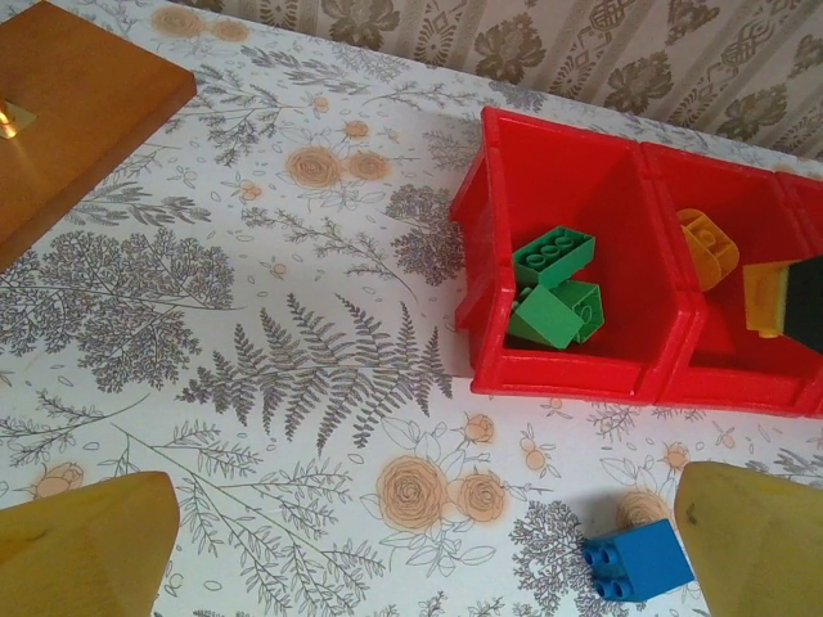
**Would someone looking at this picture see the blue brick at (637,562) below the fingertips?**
Yes.

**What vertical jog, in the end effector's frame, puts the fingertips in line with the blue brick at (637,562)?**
Go 0.160 meters down.

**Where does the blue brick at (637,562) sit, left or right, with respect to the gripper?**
Pretty sure it's right.

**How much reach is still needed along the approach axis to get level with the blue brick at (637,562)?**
Approx. 0.106 meters.

